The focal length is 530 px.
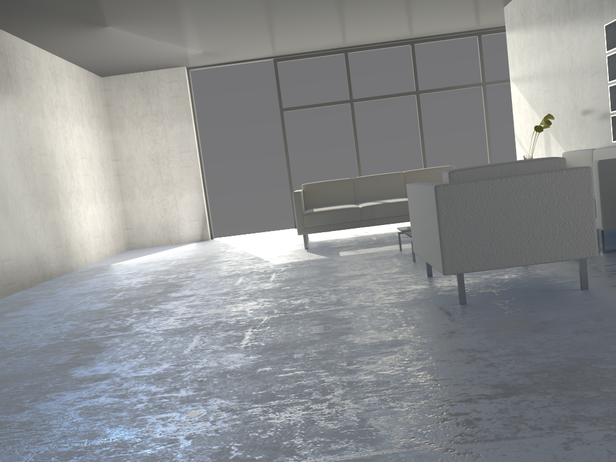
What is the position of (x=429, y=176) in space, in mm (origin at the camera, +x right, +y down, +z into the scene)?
(1339, -601, 5894)

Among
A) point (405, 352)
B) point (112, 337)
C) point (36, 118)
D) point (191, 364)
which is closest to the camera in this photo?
point (405, 352)

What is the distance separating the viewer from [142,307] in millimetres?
3505

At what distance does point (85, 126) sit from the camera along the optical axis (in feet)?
22.5

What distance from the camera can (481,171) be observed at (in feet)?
8.49

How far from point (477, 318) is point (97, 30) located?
16.4 feet

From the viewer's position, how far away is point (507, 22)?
6.55 meters

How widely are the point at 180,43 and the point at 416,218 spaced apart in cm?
451

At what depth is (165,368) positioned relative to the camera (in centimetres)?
220

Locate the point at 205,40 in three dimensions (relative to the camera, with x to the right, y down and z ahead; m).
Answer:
(-1.23, -2.29, 6.38)

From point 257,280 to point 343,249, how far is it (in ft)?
4.16

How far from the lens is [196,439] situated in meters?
1.53

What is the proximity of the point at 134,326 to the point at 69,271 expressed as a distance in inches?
133

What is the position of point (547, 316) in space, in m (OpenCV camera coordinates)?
(1.01, 0.36, 2.25)

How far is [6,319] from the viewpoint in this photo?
12.1 ft

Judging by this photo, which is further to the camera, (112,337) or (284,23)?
(284,23)

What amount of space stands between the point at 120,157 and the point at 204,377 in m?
6.33

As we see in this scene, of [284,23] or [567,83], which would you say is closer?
[567,83]

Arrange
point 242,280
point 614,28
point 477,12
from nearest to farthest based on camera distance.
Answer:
point 242,280 → point 614,28 → point 477,12

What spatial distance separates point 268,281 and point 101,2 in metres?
3.03

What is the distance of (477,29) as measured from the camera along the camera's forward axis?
24.8ft

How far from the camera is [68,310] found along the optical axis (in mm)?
3721

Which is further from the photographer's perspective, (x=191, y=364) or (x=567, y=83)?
(x=567, y=83)
